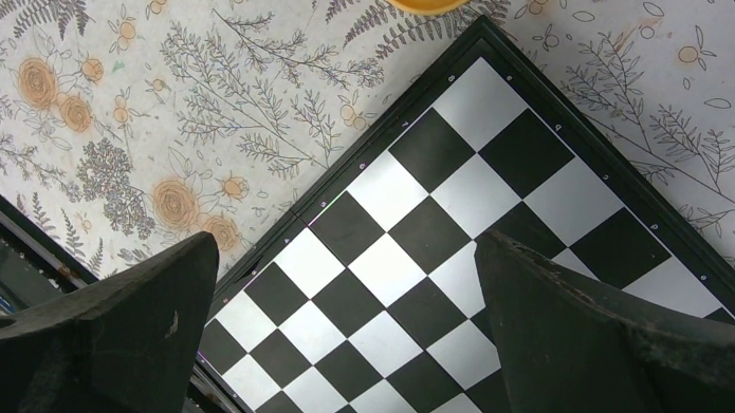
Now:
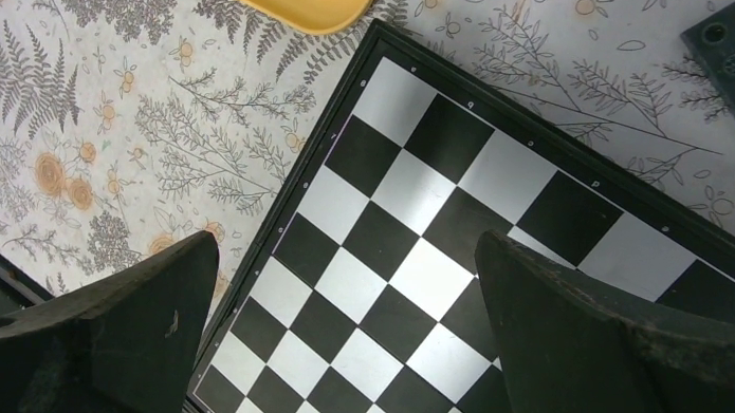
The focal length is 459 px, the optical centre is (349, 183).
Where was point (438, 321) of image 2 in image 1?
[468, 318]
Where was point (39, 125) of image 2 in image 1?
[30, 23]
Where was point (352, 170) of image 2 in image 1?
[416, 162]
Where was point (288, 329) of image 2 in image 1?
[309, 299]
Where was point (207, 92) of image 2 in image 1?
[258, 38]
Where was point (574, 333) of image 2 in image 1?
on the gripper
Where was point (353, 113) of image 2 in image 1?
[433, 106]
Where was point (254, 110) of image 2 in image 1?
[310, 71]
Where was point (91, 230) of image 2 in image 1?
[84, 156]
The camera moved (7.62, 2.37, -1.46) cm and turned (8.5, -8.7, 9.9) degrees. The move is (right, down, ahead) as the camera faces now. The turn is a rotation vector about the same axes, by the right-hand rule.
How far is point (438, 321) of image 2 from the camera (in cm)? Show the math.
Same point in image 1: (468, 318)
Lens distortion: small
With the camera's turn undone = (468, 318) rotated by (-8.5, 8.7, -9.9) degrees = (586, 374)
Disparity in x = 586 - 438 = 148 px
Pixels from centre = 586 - 349 = 237 px
Depth = (focal length * move right - pixels from centre * move ahead) / disparity = (459 * 7.62 - 237 * (-1.46)) / 148 = (3497.58 - (-346.02)) / 148 = 3843.6 / 148 = 26.0 cm
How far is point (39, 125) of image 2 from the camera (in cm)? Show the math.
Same point in image 1: (30, 23)
Lens distortion: small
With the camera's turn undone = (30, 23) rotated by (-8.5, 8.7, -9.9) degrees = (117, 151)
Disparity in x = 117 - 39 = 78 px
Pixels from centre = 117 - 349 = -232 px
Depth = (focal length * move right - pixels from centre * move ahead) / disparity = (459 * 7.62 - (-232) * (-1.46)) / 78 = (3497.58 - 338.72) / 78 = 3158.86 / 78 = 40.5 cm
